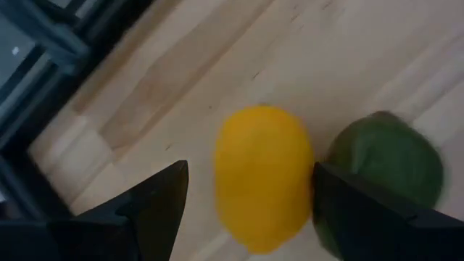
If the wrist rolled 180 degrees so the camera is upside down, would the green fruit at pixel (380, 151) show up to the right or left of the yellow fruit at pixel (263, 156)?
Left
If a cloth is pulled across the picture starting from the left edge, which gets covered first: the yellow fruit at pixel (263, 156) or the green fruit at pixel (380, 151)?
The yellow fruit
